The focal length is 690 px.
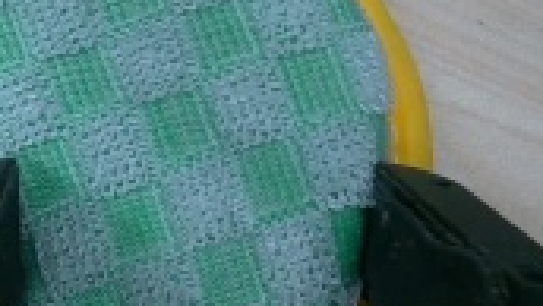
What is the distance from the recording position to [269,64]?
11.1cm

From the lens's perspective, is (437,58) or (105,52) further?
(437,58)

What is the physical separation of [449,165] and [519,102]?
1.9 centimetres

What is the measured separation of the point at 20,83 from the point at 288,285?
52 millimetres

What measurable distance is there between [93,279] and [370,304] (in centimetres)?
3.9

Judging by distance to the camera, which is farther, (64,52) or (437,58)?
(437,58)

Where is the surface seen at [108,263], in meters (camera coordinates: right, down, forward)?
(-0.024, 0.017, 0.100)

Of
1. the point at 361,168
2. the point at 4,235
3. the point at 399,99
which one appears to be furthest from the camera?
the point at 399,99

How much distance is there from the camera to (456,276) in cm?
7.7

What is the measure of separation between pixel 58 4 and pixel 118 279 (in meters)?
0.045

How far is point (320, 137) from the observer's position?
105mm

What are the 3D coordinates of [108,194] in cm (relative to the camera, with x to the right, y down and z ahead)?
(-2.5, 0.6, 10.2)

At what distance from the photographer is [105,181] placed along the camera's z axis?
0.335 feet

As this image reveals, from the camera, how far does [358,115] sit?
10.5 cm

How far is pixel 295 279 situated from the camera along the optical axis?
10.4 cm

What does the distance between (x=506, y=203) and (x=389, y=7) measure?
4.4 centimetres

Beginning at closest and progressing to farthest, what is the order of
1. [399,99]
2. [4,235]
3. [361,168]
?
[4,235], [361,168], [399,99]

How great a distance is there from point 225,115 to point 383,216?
0.098ft

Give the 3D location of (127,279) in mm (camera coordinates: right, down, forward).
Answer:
(-22, 19, 100)

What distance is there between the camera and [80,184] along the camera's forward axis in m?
0.101

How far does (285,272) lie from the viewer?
104mm

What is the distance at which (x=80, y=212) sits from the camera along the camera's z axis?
10.0 cm

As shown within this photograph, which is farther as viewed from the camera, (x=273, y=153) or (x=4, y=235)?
(x=273, y=153)
